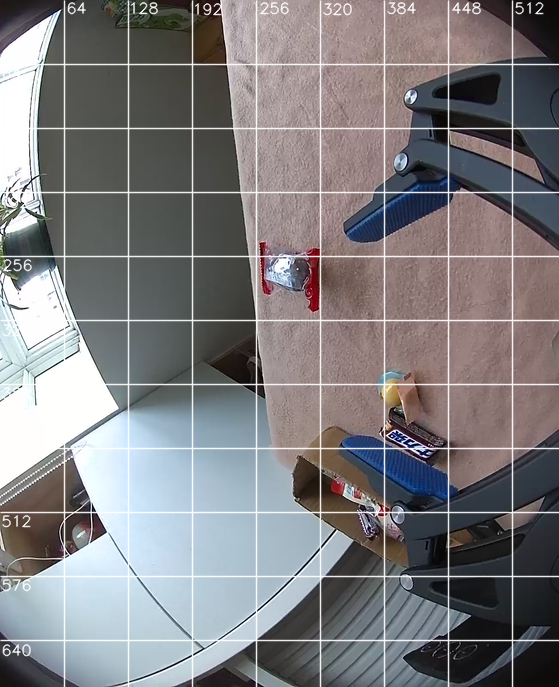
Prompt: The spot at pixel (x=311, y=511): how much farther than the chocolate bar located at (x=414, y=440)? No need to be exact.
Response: 14cm

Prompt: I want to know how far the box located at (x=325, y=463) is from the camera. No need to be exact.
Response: 27cm

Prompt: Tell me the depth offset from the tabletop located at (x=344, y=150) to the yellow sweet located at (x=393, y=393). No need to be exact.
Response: 6cm

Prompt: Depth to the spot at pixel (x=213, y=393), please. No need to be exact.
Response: 71cm

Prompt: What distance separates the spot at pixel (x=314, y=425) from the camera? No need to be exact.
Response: 35cm

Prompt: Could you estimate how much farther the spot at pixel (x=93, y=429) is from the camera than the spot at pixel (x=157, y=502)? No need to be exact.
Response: 16cm

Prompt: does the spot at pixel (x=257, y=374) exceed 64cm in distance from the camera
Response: yes

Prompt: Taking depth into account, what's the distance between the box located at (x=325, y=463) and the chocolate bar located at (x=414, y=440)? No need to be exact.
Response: 10cm

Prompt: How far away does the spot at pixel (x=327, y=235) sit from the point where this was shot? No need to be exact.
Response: 21cm

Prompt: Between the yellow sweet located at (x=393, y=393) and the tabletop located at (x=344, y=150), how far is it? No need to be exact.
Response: 21cm

